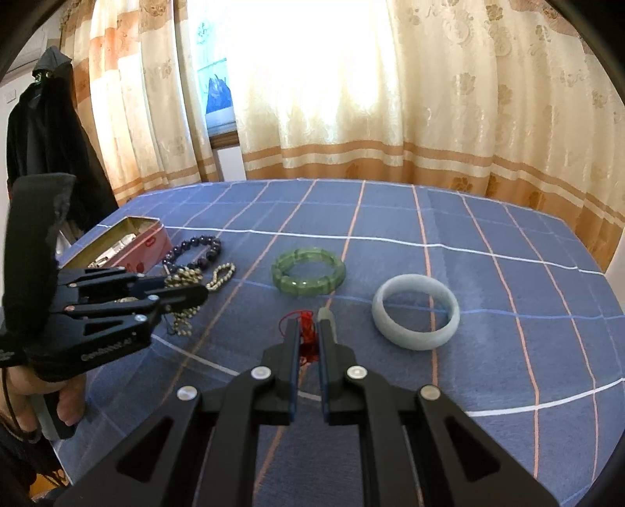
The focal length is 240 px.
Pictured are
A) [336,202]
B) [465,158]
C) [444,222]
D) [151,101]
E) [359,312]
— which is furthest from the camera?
[151,101]

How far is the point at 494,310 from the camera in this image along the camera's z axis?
0.163 meters

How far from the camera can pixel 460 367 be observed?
13.3 cm

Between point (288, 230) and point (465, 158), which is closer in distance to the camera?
point (288, 230)

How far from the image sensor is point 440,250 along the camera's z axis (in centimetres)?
23.7

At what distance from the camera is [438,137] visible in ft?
1.838

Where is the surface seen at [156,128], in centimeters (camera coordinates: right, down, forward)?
(-59.0, -55.0, 69.9)

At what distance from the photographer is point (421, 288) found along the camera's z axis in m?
0.191

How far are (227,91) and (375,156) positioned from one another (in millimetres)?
739

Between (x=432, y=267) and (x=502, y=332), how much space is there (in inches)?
3.92

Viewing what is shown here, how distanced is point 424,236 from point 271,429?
25.6 centimetres

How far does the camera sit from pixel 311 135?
0.678 m

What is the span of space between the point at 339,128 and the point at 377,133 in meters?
0.131

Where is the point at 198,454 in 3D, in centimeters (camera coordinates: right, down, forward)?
(-3.0, 5.2, 4.6)

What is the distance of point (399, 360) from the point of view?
0.149m

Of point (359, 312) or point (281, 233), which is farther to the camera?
point (281, 233)

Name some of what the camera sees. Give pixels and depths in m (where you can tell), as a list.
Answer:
- metal beads [184, 279]: 0.171 m
- tin [156, 240]: 0.282 m
- green bracelet [309, 271]
- pale bangle [416, 318]

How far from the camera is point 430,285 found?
0.611ft
